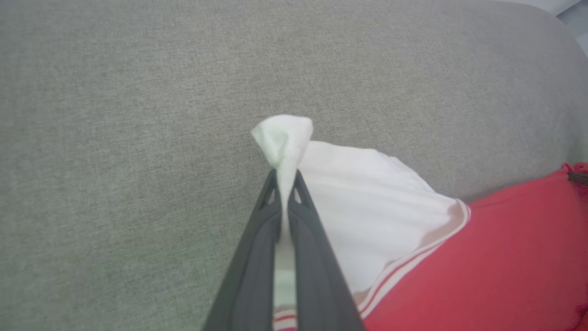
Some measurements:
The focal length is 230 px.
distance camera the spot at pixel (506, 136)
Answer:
About 247 millimetres.
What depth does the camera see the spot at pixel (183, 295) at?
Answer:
It's roughly 132 millimetres from the lens.
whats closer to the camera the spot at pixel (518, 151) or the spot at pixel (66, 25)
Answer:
The spot at pixel (66, 25) is closest.
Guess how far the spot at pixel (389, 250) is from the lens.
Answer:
About 176 millimetres from the camera.
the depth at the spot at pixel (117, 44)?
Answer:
Roughly 170 millimetres.
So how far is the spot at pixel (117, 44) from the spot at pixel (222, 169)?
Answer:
That's roughly 129 millimetres.
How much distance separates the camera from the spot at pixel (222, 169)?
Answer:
The depth is 158 millimetres.
